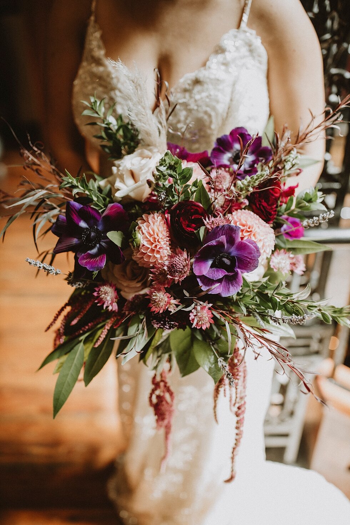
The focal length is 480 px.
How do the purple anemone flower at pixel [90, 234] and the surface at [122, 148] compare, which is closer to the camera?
The purple anemone flower at pixel [90, 234]
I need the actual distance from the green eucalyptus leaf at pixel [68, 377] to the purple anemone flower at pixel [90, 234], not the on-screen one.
206 millimeters
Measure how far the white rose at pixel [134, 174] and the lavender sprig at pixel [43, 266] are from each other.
164 millimeters
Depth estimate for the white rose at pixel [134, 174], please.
609 millimeters
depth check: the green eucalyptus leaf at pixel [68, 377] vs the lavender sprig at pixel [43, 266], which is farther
The green eucalyptus leaf
